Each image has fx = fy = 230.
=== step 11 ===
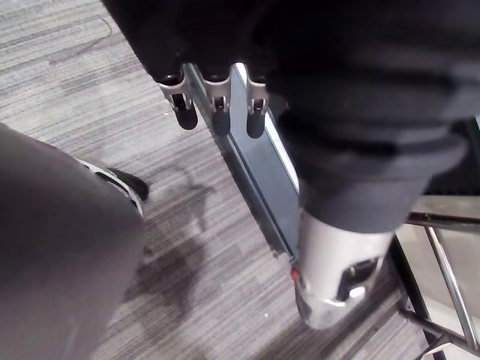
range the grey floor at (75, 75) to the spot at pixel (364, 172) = 663 mm
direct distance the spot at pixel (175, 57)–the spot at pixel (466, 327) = 783 mm
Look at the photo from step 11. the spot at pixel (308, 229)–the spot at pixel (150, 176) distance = 531 mm
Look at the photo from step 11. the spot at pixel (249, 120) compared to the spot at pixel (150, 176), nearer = The spot at pixel (249, 120)
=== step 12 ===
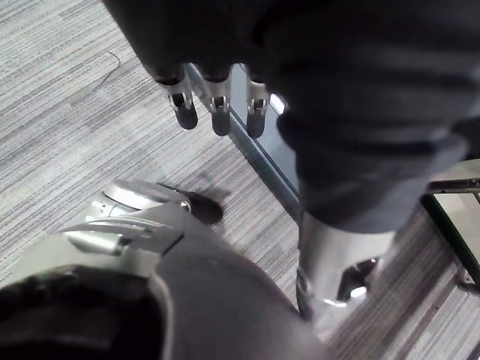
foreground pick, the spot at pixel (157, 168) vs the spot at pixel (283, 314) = The spot at pixel (283, 314)
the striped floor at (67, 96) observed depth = 526 mm
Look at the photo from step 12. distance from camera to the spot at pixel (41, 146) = 504 mm
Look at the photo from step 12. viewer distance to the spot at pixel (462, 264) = 697 mm
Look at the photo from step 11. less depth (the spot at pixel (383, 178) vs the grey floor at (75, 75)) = The spot at pixel (383, 178)
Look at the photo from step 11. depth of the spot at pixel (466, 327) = 516 mm
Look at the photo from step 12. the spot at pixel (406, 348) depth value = 630 mm
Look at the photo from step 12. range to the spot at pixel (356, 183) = 66 mm
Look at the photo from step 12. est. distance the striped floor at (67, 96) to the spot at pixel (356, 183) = 674 mm
